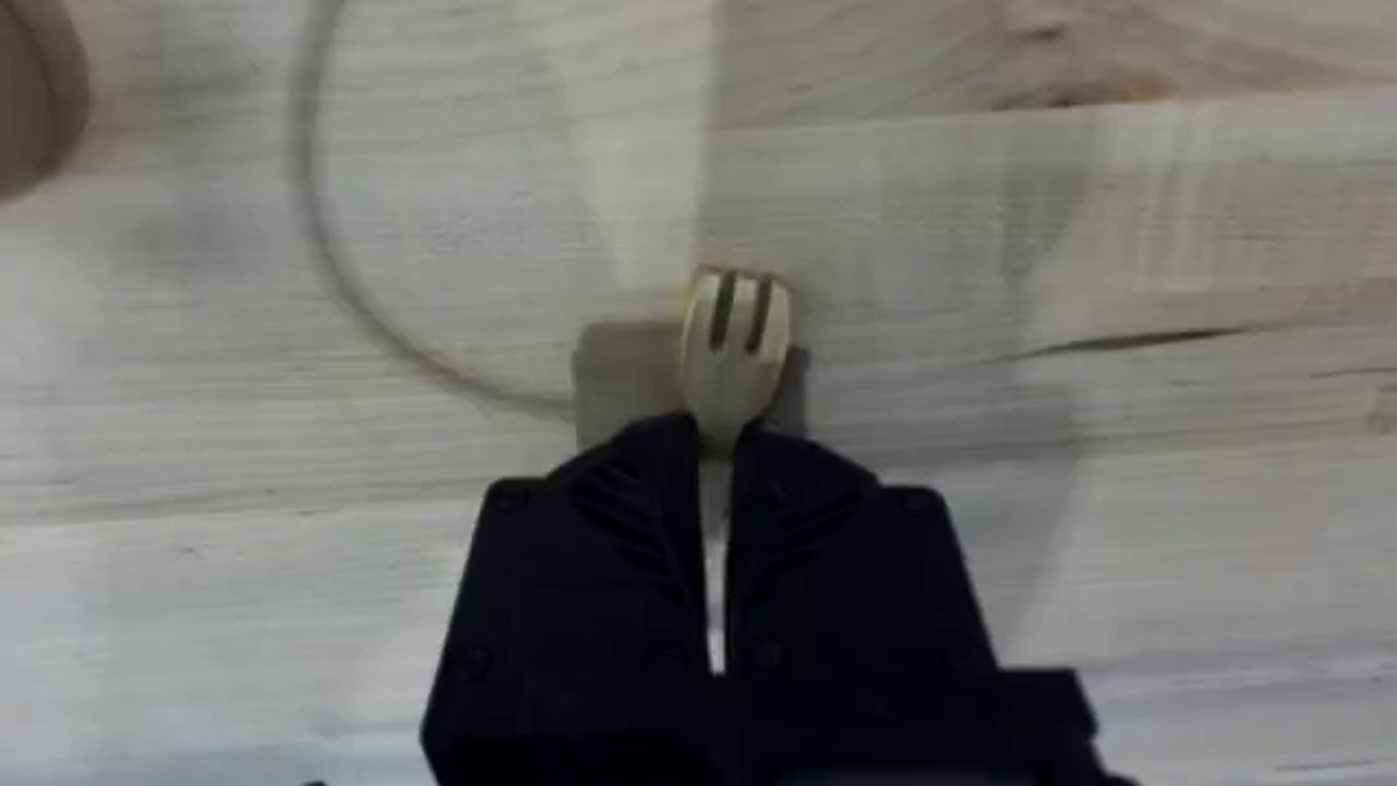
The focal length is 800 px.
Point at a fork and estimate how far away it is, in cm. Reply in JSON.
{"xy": [734, 348], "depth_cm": 20.1}
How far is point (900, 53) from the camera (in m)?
0.167
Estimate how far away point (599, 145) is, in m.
0.174
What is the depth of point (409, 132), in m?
0.171
